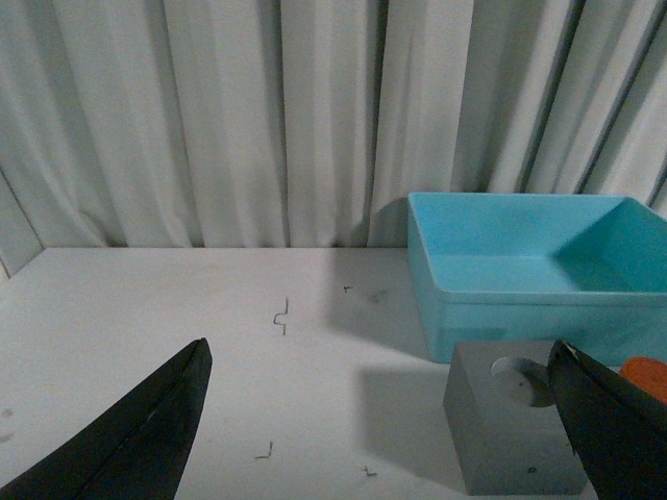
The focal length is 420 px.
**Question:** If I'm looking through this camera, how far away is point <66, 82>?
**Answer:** 0.517 m

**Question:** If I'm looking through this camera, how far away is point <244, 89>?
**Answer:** 0.514 m

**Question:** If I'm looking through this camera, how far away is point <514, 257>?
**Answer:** 0.626 m

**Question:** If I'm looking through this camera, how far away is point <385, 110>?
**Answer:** 0.521 m

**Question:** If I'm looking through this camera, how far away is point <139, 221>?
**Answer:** 0.616 m

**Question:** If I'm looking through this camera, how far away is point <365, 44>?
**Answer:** 0.491 m

